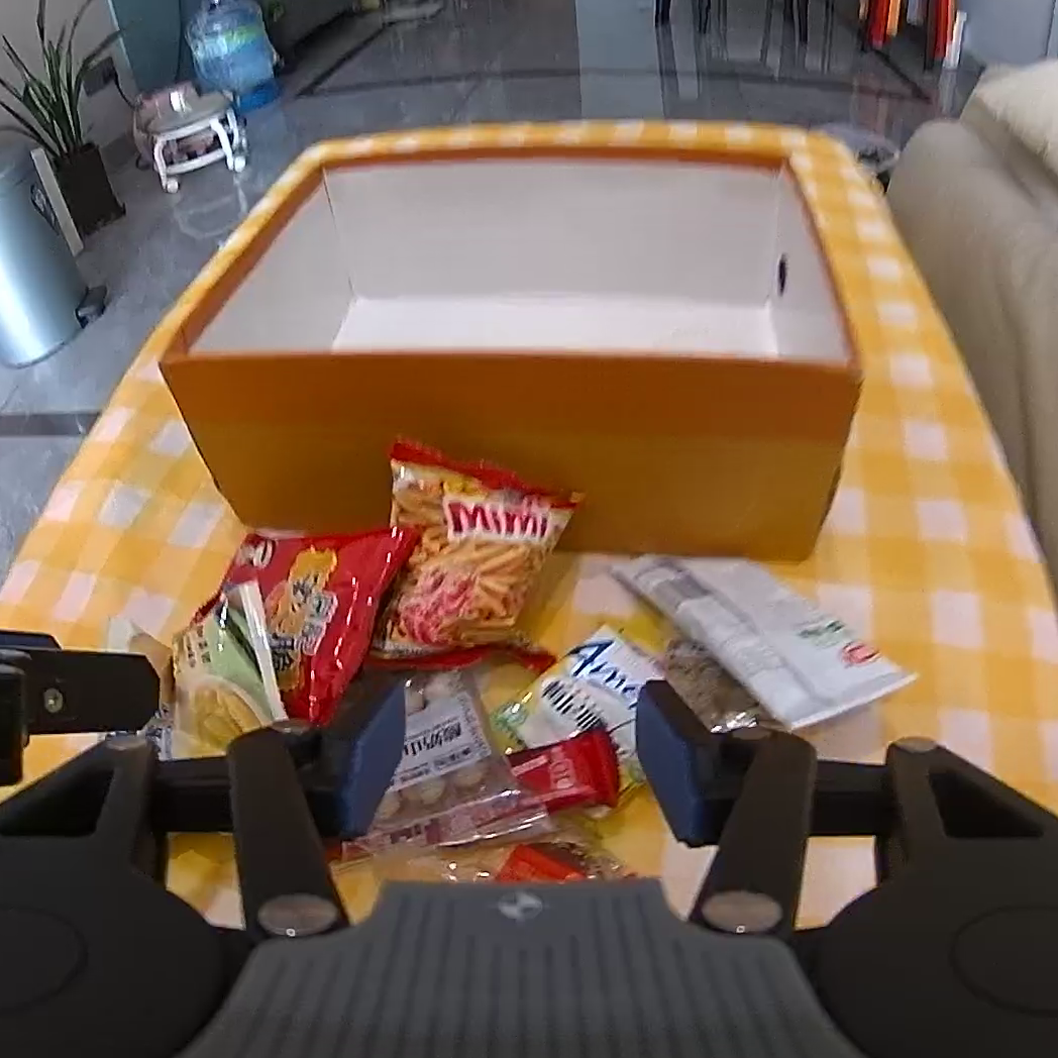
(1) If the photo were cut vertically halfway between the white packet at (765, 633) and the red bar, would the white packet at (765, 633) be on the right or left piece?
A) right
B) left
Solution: A
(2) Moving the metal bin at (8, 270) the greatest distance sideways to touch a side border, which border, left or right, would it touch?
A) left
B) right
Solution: B
